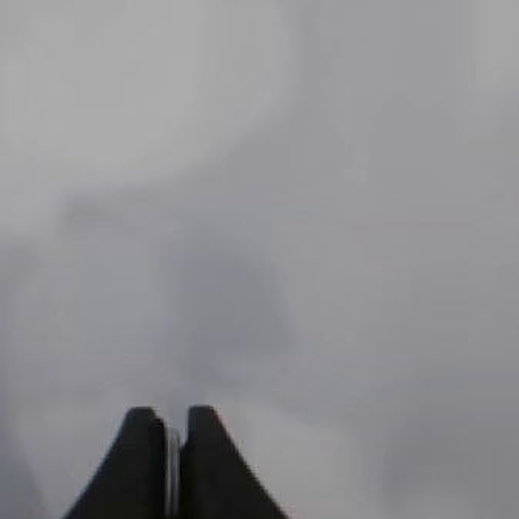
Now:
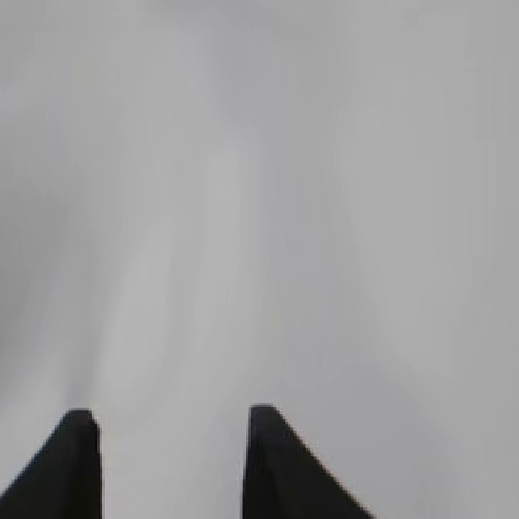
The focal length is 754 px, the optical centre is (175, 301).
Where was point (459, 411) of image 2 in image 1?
out of view
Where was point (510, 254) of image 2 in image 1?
out of view
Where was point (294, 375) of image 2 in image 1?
out of view
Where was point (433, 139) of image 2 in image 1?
out of view
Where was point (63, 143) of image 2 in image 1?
[359, 423]
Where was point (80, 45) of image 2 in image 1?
[348, 200]
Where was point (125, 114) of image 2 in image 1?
[489, 325]
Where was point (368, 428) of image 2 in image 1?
out of view
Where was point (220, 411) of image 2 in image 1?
out of view
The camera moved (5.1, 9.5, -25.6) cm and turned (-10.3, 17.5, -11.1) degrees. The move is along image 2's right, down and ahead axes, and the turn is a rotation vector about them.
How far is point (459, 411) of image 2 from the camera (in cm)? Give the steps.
In image 1: out of view, so can't triangulate
Estimated depth ≈ 45.7 cm
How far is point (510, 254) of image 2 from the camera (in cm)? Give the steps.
In image 1: out of view, so can't triangulate
Estimated depth ≈ 47.5 cm
